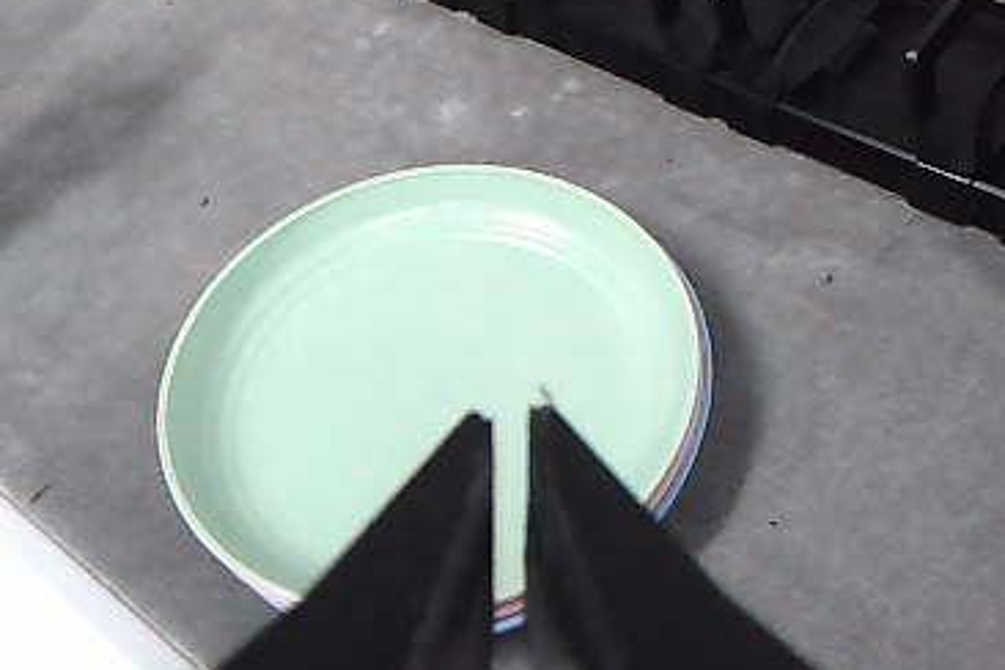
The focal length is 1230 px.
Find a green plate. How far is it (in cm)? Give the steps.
Position in the image: (377, 355)
Edges: (167, 364), (710, 419)
Apparent span = √((710 - 167)² + (419 - 364)²) = 546 px
True span ≈ 21.1 cm
Distance from the camera = focal length × true span / apparent span = 1230 × 21.1 / 546 = 47.5 cm
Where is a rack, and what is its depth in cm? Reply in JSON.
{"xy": [841, 37], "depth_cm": 56.1}
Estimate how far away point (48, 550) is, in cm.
48.7
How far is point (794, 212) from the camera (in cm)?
51.8
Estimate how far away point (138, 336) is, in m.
0.555
